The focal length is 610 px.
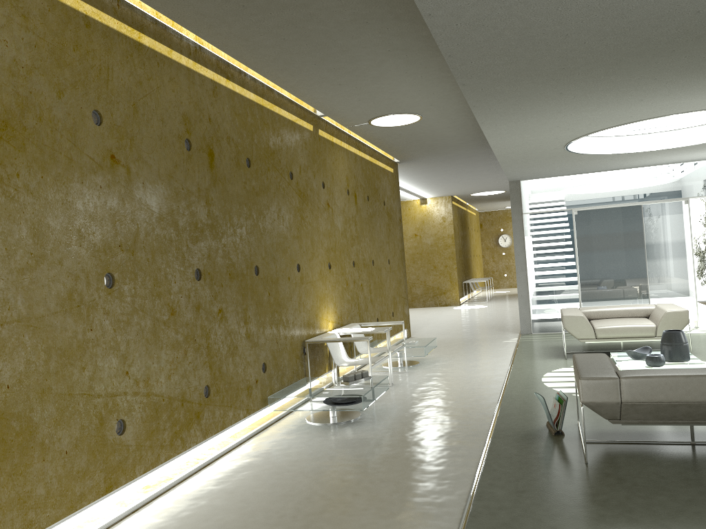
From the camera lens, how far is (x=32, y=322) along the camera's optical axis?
3159mm

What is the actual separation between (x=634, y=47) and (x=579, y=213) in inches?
266

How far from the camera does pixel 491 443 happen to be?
4642mm

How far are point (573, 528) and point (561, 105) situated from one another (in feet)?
12.0

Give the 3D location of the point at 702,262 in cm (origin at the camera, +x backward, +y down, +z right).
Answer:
(-1210, -3, 692)

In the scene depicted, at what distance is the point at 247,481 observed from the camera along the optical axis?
420 cm

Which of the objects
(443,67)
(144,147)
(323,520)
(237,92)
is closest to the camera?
(323,520)

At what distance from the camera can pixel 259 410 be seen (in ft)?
18.2

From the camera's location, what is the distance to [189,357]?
449 centimetres

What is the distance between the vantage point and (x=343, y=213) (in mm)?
8212

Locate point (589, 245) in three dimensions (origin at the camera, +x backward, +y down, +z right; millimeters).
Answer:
(-10370, -322, 4017)

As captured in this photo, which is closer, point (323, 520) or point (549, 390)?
point (323, 520)

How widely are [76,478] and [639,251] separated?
9.34 metres

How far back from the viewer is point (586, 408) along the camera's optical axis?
5427 mm

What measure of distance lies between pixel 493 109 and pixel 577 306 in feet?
20.1

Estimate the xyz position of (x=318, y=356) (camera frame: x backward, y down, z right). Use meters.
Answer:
(-6.97, 1.05, -0.39)

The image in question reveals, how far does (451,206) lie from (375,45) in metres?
13.2

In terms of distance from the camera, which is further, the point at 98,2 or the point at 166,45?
the point at 166,45

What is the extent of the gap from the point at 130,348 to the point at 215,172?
1.77 meters

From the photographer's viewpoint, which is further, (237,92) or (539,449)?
(237,92)

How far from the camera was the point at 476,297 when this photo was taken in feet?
70.1

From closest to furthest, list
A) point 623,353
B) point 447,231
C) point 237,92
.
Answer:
point 237,92, point 623,353, point 447,231

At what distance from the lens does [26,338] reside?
123 inches
